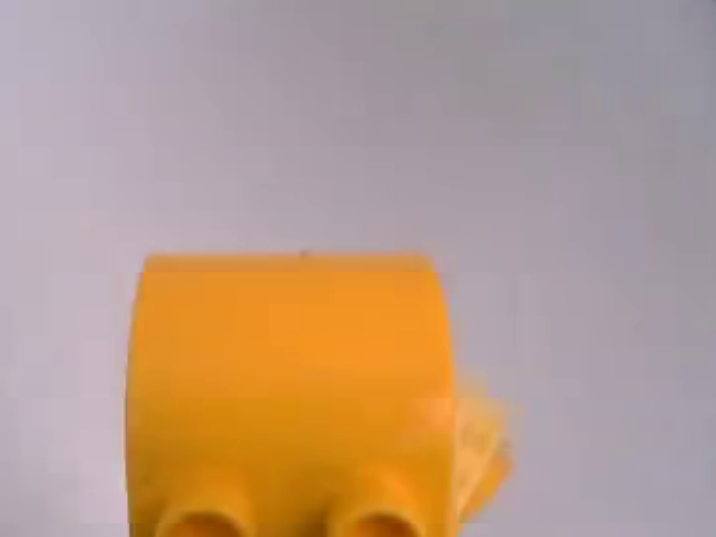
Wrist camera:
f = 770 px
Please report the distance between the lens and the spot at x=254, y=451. 7.3 centimeters.
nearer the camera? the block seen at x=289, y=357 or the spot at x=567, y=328 The block seen at x=289, y=357.
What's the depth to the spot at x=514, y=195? 33.9 centimeters.
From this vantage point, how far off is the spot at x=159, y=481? 7.2 centimeters.
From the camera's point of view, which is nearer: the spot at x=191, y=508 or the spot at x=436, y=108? The spot at x=191, y=508.
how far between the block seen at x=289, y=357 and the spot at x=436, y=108 27.4 centimeters.
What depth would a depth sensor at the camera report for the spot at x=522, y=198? 34.1 centimeters.
